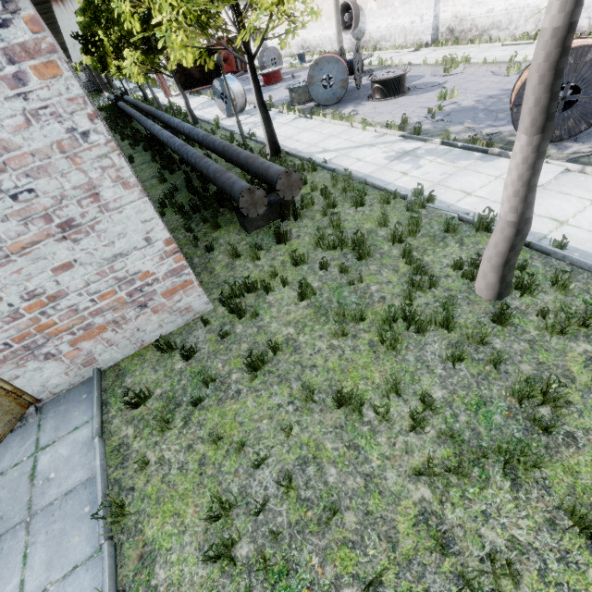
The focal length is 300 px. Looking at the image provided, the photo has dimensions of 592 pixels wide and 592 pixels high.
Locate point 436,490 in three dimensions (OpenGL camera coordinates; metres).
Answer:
(1.55, -2.16, -3.28)

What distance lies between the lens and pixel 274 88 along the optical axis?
73.9ft

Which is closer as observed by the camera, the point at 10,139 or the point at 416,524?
the point at 416,524

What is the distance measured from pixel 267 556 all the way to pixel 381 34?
102 ft

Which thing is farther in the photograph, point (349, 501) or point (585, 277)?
point (585, 277)

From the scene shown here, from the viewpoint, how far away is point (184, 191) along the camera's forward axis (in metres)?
11.4

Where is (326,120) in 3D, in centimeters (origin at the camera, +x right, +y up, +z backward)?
(142, 802, -1354)

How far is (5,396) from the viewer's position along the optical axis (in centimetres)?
494

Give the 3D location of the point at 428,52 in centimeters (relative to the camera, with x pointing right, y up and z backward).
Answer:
(869, 1595, -1938)

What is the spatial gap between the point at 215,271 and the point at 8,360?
3943mm

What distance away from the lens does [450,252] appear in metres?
5.88

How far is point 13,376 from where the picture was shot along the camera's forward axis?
4902 millimetres

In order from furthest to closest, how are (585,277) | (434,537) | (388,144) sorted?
1. (388,144)
2. (585,277)
3. (434,537)

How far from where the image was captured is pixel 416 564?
2906mm

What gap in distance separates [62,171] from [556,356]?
7025 millimetres

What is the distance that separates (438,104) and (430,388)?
12.5 meters

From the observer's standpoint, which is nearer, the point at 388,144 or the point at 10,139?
the point at 10,139

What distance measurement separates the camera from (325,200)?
26.0 ft

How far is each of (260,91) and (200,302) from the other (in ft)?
27.5

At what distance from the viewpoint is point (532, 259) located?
208 inches

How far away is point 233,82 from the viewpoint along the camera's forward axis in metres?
17.3

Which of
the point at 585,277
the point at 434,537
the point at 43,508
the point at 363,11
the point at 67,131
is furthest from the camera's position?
the point at 363,11

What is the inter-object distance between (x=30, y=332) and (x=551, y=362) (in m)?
7.67
